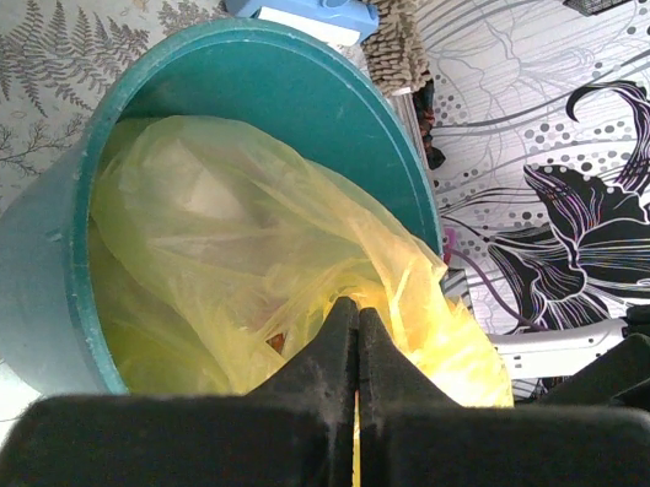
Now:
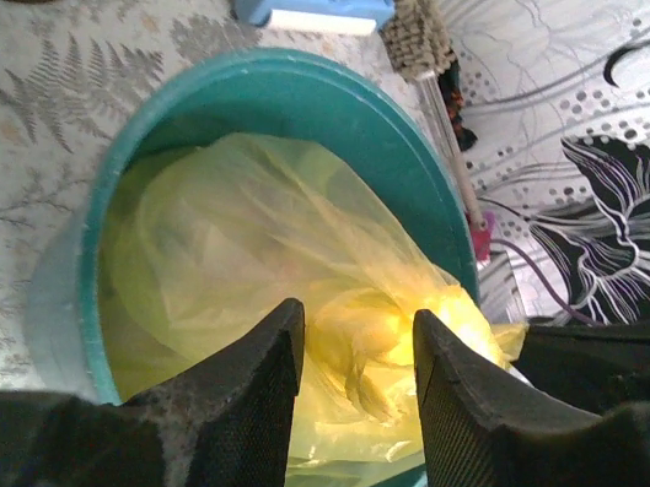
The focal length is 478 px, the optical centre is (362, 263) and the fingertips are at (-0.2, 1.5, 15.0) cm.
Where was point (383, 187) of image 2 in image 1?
[361, 180]
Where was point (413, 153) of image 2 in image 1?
[394, 148]
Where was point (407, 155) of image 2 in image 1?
[387, 149]
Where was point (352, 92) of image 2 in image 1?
[342, 79]
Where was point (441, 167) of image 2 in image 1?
[419, 163]
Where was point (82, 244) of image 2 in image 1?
[80, 170]
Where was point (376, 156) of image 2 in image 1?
[357, 148]
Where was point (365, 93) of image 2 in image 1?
[355, 82]
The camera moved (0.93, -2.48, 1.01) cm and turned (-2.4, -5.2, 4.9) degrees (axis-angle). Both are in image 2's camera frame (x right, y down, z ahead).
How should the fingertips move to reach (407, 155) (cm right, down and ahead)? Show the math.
Same point in image 1: (387, 149)
Lens distortion: small
With the camera's turn undone = (387, 149) rotated by (2.4, 5.2, -4.9) degrees = (420, 123)
Disparity in y = 123 - 155 = -32 px
Pixels from centre = 123 - 263 = -140 px
Depth = (focal length × move down - pixels from centre × move ahead) / disparity = (478 × (-2.48) - (-140) × 1.01) / (-32) = (-1185.44 - (-141.4)) / (-32) = -1044.04 / (-32) = 32.6 cm
Right of the camera = (x - centre x) × depth / focal length = (407 - 362) × 32.6 / 478 = 3.1 cm
Down from the camera = (y - centre y) × depth / focal length = (155 - 263) × 32.6 / 478 = -7.4 cm
Offset = (right, down, depth) - fingertips = (3.1, -7.4, 32.6) - (-0.2, 1.5, 15.0) = (3.3, -8.9, 17.6) cm
Would closing now pinch that exact spot? no
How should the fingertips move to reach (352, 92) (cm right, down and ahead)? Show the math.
Same point in image 1: (342, 79)
Lens distortion: small
With the camera's turn undone = (342, 79) rotated by (2.4, 5.2, -4.9) degrees = (369, 56)
Disparity in y = 56 - 92 = -36 px
Pixels from centre = 56 - 263 = -207 px
Depth = (focal length × move down - pixels from centre × move ahead) / disparity = (478 × (-2.48) - (-207) × 1.01) / (-36) = (-1185.44 - (-209.07)) / (-36) = -976.37 / (-36) = 27.1 cm
Right of the camera = (x - centre x) × depth / focal length = (352 - 362) × 27.1 / 478 = -0.6 cm
Down from the camera = (y - centre y) × depth / focal length = (92 - 263) × 27.1 / 478 = -9.7 cm
Offset = (right, down, depth) - fingertips = (-0.6, -9.7, 27.1) - (-0.2, 1.5, 15.0) = (-0.4, -11.2, 12.1) cm
Would closing now pinch that exact spot? no
